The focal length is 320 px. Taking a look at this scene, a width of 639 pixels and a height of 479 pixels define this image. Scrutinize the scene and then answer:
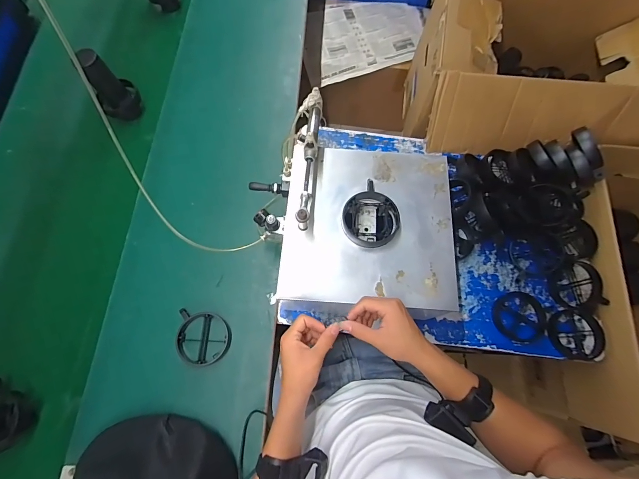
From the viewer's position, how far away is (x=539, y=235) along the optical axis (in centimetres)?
69.7

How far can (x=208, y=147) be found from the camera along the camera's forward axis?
807 mm

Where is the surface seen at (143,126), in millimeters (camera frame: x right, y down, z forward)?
(-464, -298, 831)

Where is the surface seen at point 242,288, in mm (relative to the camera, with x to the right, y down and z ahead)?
(-163, 105, 674)

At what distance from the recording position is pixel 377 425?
440 mm

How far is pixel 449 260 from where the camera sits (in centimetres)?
54.6

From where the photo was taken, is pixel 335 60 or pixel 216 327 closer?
pixel 216 327

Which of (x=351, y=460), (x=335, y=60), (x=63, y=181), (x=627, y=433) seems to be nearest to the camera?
(x=351, y=460)

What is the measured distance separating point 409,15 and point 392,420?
163.1cm

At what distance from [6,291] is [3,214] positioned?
188 millimetres

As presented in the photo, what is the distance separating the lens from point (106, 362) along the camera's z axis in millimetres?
604

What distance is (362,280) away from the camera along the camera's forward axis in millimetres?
534

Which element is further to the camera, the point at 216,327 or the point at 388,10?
the point at 388,10

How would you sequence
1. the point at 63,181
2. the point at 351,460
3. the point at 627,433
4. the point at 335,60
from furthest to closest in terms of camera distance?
the point at 335,60
the point at 63,181
the point at 627,433
the point at 351,460

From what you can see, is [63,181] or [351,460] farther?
[63,181]

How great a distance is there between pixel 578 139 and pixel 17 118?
139.4cm

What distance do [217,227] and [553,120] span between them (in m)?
0.816

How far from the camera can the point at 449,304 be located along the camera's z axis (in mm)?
528

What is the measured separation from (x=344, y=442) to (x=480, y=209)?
1.664 ft

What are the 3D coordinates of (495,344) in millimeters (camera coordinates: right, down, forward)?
(368, 220, 662)

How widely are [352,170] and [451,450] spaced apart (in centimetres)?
45.9

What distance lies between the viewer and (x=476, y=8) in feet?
2.747

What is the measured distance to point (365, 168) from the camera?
607 mm
